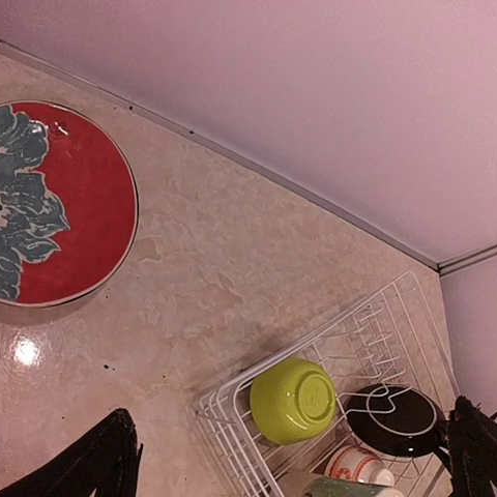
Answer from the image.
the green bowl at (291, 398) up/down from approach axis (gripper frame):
Down: 9 inches.
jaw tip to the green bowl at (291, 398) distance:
12 inches.
